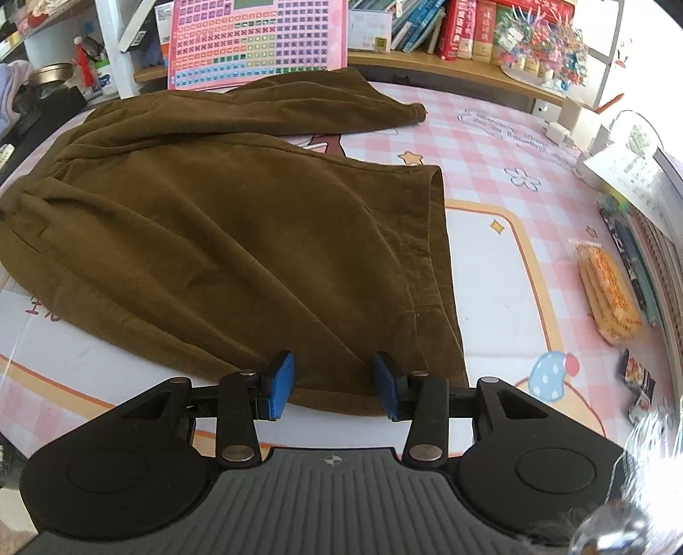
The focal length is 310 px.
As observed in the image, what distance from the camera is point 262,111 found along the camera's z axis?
0.974ft

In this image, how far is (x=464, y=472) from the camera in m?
0.049

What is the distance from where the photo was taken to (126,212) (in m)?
0.201

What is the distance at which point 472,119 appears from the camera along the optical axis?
364mm

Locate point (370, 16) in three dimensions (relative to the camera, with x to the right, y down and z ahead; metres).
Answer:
(0.068, -0.450, 0.391)

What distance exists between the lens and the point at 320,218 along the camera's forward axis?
208 millimetres

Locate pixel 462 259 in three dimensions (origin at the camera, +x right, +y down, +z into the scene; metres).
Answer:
(0.094, -0.018, 0.213)

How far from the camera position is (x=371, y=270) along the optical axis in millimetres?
185

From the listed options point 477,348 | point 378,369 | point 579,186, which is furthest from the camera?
point 579,186

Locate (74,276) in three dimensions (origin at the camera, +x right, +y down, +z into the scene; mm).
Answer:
(-192, -6, 182)

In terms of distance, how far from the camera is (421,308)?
159 millimetres

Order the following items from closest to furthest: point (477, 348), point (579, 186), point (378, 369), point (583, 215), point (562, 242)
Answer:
point (378, 369) → point (477, 348) → point (562, 242) → point (583, 215) → point (579, 186)

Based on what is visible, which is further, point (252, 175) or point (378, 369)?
point (252, 175)

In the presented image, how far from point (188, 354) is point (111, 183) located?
0.678 ft

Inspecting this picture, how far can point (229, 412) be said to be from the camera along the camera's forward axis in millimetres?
73

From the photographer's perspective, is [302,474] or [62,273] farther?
[62,273]

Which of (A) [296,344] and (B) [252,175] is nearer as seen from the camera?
(A) [296,344]

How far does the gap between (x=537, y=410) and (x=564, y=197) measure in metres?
0.312

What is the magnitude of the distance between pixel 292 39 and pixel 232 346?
494mm

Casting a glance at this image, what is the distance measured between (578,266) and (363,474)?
259mm

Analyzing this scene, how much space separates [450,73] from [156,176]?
1.547 feet

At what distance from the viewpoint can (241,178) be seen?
0.763ft

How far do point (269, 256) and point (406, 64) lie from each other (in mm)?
441
